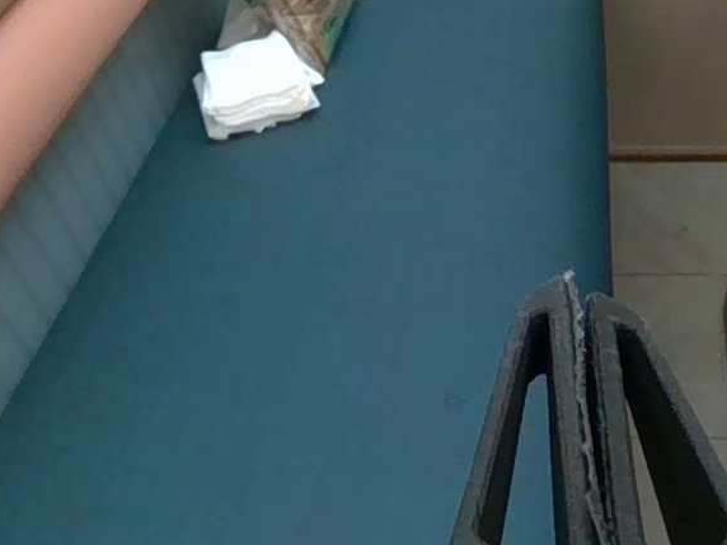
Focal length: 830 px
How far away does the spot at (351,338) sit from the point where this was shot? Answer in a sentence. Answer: The distance from the camera to the spot at (351,338) is 76.0 centimeters.
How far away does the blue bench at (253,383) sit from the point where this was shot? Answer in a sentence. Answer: The distance from the camera to the blue bench at (253,383) is 74.4 centimeters.
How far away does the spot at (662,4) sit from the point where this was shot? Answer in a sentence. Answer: The distance from the camera to the spot at (662,4) is 143.2 centimeters.
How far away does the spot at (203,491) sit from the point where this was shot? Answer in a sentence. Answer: The distance from the camera to the spot at (203,491) is 67.3 centimeters.
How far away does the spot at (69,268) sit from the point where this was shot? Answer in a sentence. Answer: The distance from the camera to the spot at (69,268) is 89.1 centimeters.
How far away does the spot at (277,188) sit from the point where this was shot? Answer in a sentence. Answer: The distance from the camera to the spot at (277,188) is 94.0 centimeters.
